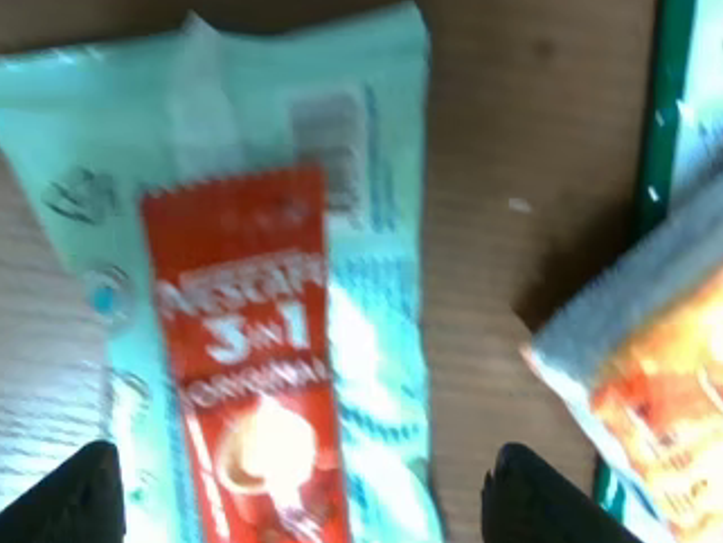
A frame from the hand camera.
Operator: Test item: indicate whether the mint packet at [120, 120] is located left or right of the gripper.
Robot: Should be left.
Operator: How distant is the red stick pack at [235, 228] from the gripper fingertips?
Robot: That's about 1.9 inches.
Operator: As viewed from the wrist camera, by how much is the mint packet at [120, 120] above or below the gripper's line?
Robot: Jog 1.3 inches up.
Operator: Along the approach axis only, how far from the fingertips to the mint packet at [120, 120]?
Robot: Approx. 2.1 inches.
